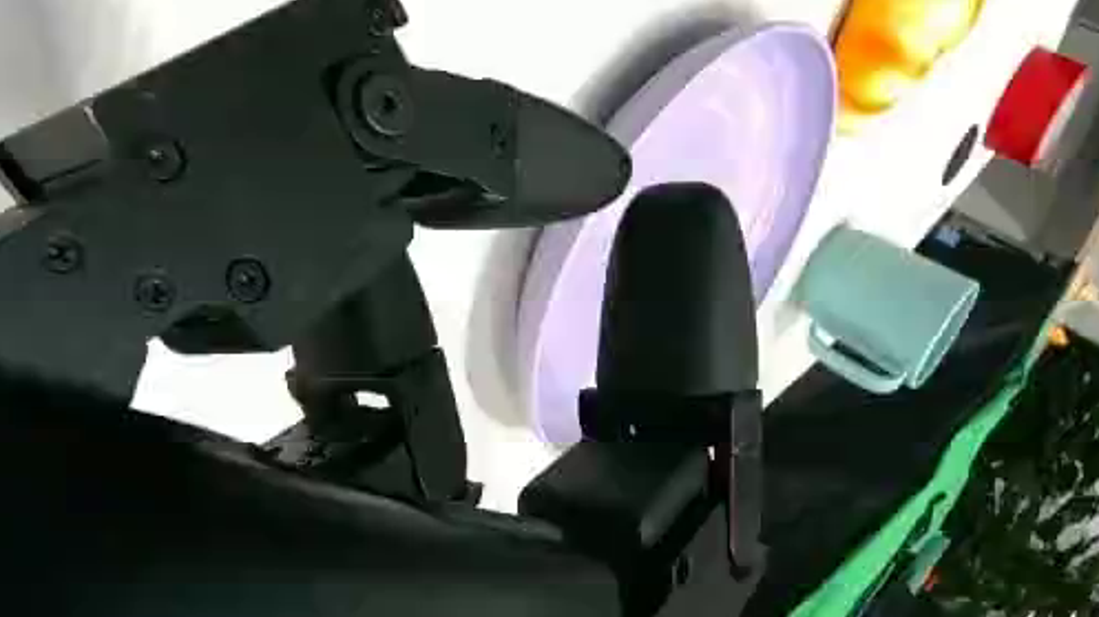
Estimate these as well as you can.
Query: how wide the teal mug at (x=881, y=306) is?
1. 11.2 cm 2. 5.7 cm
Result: 1. 11.2 cm
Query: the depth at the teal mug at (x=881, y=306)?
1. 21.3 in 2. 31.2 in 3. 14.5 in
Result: 1. 21.3 in
